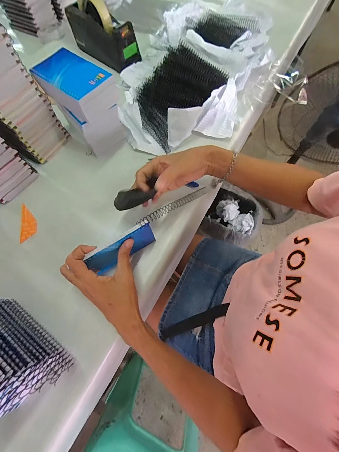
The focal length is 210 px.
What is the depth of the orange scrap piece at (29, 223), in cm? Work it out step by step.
Endpoints: (24, 204), (22, 243)
True size ~ 7.8 cm
Apparent size = sqrt((24 - 22)**2 + (243 - 204)**2) = 39 px
Depth = focal length * true size / apparent size = 210 * 7.8 / 39 = 42.0 cm
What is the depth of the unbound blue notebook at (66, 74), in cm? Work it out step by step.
Endpoints: (30, 69), (112, 75)
True size ~ 14.1 cm
Apparent size = sqrt((112 - 30)**2 + (75 - 69)**2) = 82 px
Depth = focal length * true size / apparent size = 210 * 14.1 / 82 = 36.1 cm
